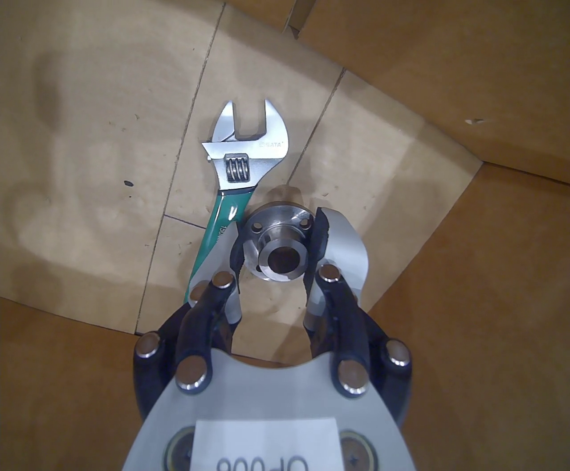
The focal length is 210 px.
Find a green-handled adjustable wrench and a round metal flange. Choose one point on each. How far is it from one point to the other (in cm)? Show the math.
Green-handled adjustable wrench: at (240, 162), depth ≈ 11.2 cm
Round metal flange: at (276, 239), depth ≈ 10.9 cm
Gap in the image plane ≈ 4.5 cm
Depth gap = 11.2 - 10.9 = 0.3 cm
Total distance = √(gap in the image plane² + depth gap²) = √(4.5² + 0.3²) = 4.5 cm
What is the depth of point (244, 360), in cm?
19.2
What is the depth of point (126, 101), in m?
0.102
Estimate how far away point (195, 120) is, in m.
0.108
